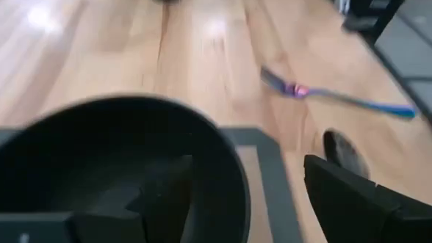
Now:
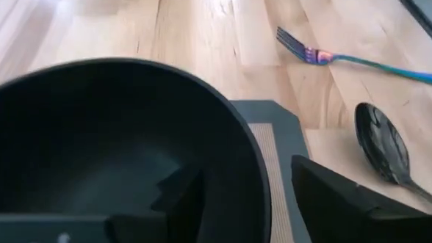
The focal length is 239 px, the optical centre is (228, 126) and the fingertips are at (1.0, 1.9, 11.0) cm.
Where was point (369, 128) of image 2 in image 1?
[335, 150]
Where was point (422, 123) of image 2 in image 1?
[381, 146]
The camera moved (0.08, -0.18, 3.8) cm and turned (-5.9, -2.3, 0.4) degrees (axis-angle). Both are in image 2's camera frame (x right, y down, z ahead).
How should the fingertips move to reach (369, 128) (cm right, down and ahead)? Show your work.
In image 1: (335, 150)
Lens distortion: small
Without the rotation = (335, 150) rotated by (5.9, 2.3, -0.4) degrees = (346, 125)
Shift in x = 346 - 369 = -23 px
Pixels from centre = 346 - 228 = 118 px
Depth = (focal length · move right - pixels from centre · move ahead) / shift = (239 · 0.08 - 118 · 3.8) / (-23) = (19.12 - 448.4) / (-23) = -429.28 / (-23) = 18.7 cm
Right of the camera = (x - centre x) · depth / focal length = (369 - 228) · 18.7 / 239 = 11.0 cm
Down from the camera = (y - centre y) · depth / focal length = (128 - 126) · 18.7 / 239 = 0.2 cm
From the fingertips = (right, down, depth) - fingertips = (11.0, 0.2, 18.7) - (1.0, 1.9, 11.0) = (10.0, -1.7, 7.7) cm
Is that point where the fingertips would close? no
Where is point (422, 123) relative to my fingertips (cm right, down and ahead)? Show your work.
In image 1: (381, 146)
Lens distortion: small
Without the rotation = (381, 146) rotated by (5.9, 2.3, -0.4) degrees = (394, 120)
Shift in x = 394 - 422 = -28 px
Pixels from centre = 394 - 228 = 166 px
Depth = (focal length · move right - pixels from centre · move ahead) / shift = (239 · 0.08 - 166 · 3.8) / (-28) = (19.12 - 630.8) / (-28) = -611.68 / (-28) = 21.8 cm
Right of the camera ≈ 17.9 cm
Down from the camera ≈ -0.3 cm
From the fingertips = (right, down, depth) - fingertips = (17.9, -0.3, 21.8) - (1.0, 1.9, 11.0) = (16.9, -2.2, 10.8) cm
Is that point where the fingertips would close? no
